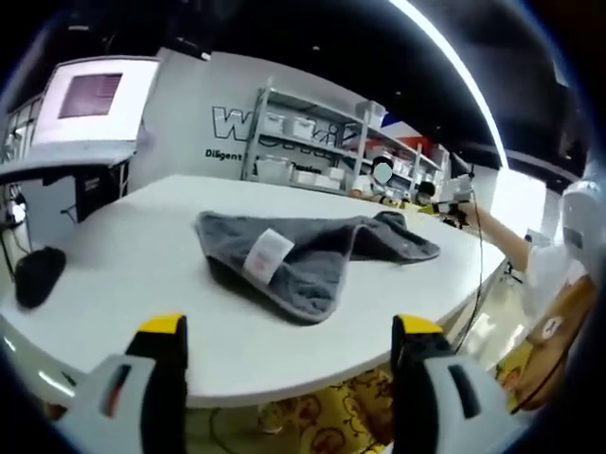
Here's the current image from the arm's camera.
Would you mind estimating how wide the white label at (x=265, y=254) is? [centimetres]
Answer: The white label at (x=265, y=254): about 3.0 centimetres.
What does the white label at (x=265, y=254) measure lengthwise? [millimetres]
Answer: It measures roughly 46 millimetres.
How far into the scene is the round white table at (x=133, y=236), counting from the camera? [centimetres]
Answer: 23.6 centimetres.
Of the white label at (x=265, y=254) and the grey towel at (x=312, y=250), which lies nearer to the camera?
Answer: The white label, it seems.
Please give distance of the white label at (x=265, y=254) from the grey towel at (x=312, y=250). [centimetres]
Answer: It comes to 15.0 centimetres.
